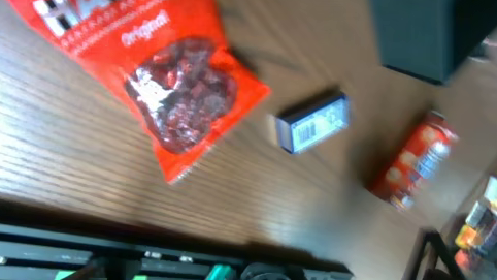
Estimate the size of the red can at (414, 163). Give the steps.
Real size: about 13.4 cm
Opposite edges: (386, 200), (446, 124)
Size in pixels = sqrt((446 - 386)^2 + (200 - 124)^2) = 97 px
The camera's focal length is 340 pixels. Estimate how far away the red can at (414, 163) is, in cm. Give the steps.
Depth = focal length * real size / size in pixels = 340 * 13.4 / 97 = 47.0 cm
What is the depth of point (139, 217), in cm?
30.3
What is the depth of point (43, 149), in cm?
23.0
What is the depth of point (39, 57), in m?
0.202
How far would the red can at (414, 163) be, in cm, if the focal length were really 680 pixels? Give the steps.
Depth = focal length * real size / size in pixels = 680 * 13.4 / 97 = 93.9 cm
